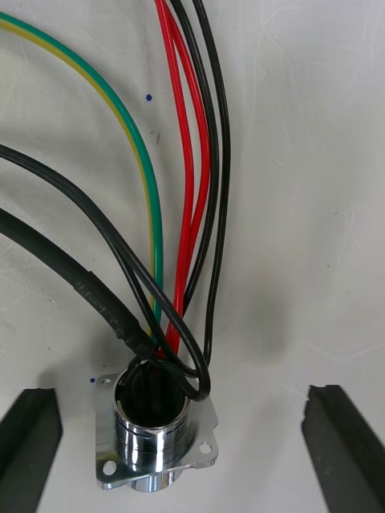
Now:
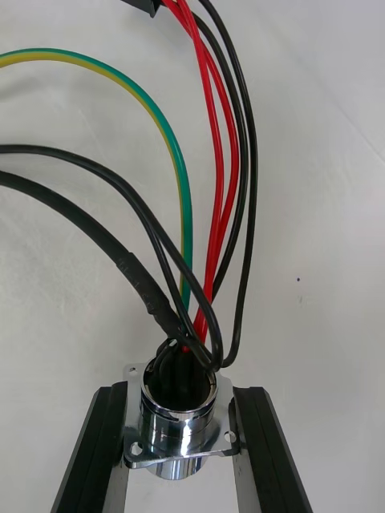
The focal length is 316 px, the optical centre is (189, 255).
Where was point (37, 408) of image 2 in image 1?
out of view
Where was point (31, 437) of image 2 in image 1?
out of view
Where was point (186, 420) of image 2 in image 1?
moved
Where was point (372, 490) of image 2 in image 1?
[291, 456]
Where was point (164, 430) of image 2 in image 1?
moved
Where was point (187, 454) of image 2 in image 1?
moved
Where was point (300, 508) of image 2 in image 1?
on the gripper
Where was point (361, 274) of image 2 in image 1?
[255, 71]
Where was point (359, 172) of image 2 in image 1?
out of view
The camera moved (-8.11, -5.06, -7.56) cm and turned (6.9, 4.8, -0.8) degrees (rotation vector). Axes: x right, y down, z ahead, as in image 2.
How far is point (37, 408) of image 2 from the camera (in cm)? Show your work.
Match in image 1: out of view, so can't triangulate
Estimated depth ~ 12.9 cm
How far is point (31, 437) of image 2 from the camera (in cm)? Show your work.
Match in image 1: out of view, so can't triangulate
Estimated depth ~ 13.0 cm
